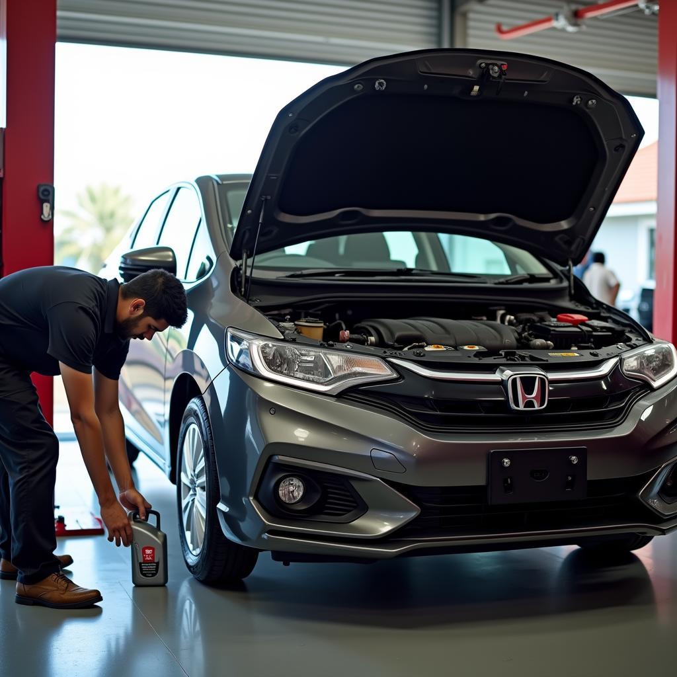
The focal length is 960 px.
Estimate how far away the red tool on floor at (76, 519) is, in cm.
440.6
